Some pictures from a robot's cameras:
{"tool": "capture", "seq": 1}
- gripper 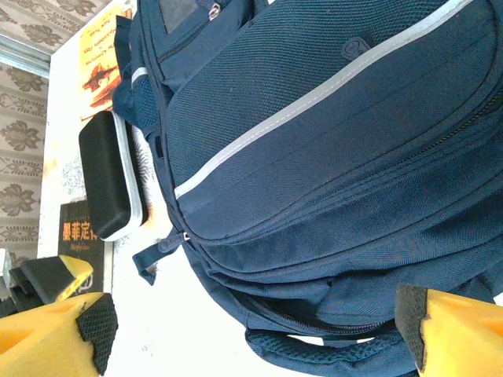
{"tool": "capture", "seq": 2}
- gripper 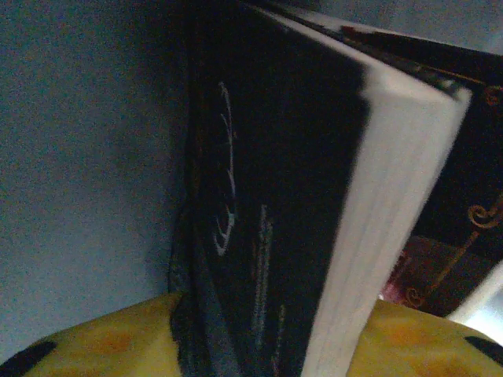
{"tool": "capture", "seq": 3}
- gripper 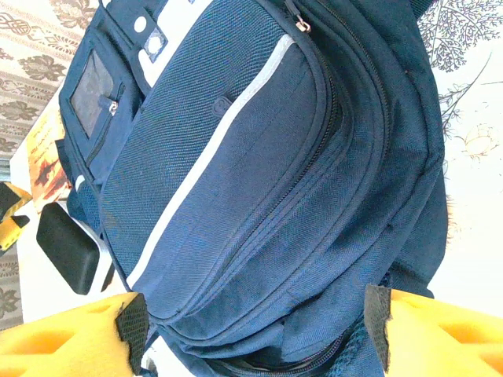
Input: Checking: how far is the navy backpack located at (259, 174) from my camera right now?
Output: It's 0.167 m away.
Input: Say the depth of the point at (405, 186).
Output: Depth: 0.154 m.
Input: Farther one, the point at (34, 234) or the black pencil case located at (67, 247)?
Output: My answer is the point at (34, 234).
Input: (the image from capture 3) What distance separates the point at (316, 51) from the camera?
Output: Roughly 0.153 m.
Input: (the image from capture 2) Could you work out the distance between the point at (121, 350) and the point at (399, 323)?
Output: Straight line: 0.061 m.
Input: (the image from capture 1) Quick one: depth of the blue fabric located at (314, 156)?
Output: It's 0.174 m away.
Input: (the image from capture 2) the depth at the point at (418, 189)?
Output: I'd say 0.049 m.
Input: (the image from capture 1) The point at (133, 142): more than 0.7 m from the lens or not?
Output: No.
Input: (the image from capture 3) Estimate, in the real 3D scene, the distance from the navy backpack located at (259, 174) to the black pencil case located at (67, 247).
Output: That's roughly 0.350 m.
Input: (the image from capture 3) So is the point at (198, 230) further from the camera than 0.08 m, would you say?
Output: Yes.
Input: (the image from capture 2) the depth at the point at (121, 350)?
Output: Estimated at 0.061 m.
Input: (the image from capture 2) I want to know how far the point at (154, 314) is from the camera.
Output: I'd estimate 0.075 m.
